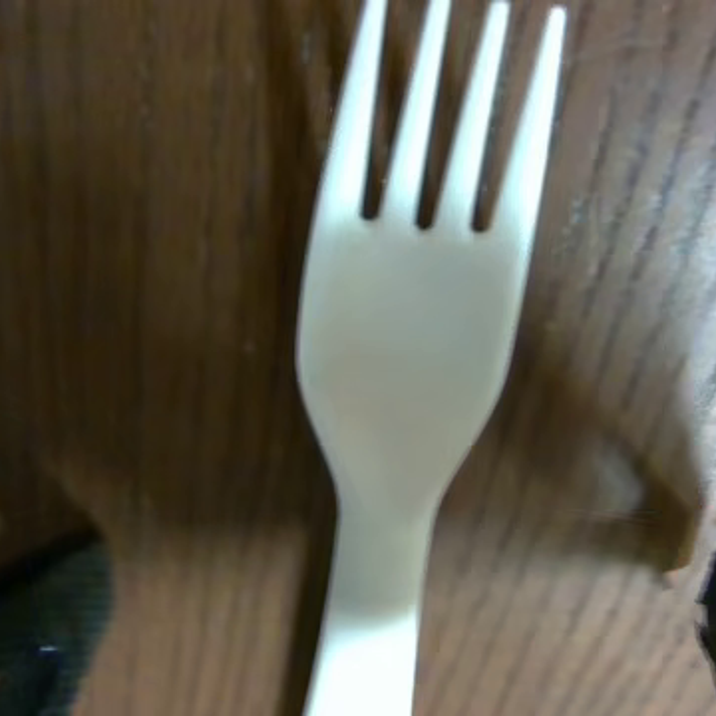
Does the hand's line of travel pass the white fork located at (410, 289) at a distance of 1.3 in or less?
no

